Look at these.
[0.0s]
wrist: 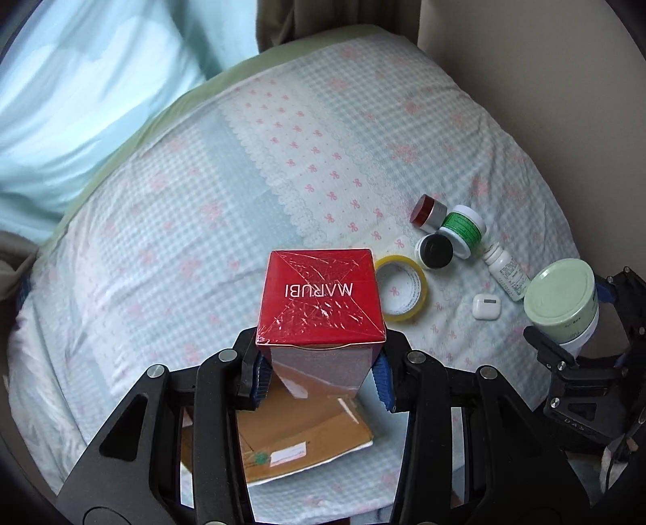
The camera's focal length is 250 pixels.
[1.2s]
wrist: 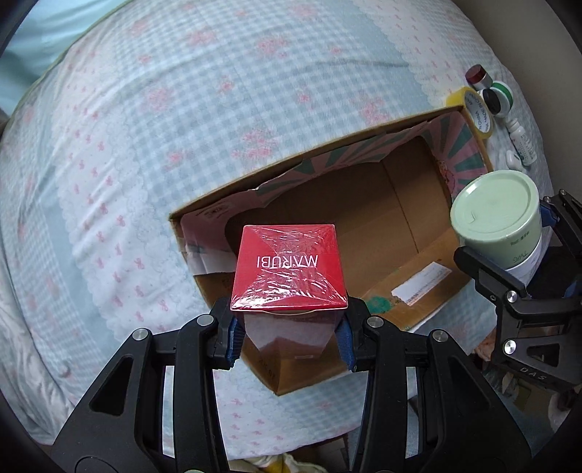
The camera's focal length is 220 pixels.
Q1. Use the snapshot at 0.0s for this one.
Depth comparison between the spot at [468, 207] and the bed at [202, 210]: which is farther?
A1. the bed at [202, 210]

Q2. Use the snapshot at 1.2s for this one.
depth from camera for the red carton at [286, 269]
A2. about 8.2 centimeters

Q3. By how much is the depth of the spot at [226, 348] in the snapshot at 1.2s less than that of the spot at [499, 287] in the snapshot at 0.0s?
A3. 29.2 centimeters

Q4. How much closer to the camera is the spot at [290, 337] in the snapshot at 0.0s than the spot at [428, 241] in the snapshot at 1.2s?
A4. 18.9 centimeters

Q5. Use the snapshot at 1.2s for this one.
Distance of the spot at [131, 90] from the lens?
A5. about 21.9 centimeters

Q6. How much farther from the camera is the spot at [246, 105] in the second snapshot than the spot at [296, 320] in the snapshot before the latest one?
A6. 16.2 centimeters

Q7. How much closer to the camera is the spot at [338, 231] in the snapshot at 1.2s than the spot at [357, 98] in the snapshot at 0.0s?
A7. 18.0 centimeters

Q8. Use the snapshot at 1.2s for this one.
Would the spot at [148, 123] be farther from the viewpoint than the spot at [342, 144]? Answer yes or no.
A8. yes

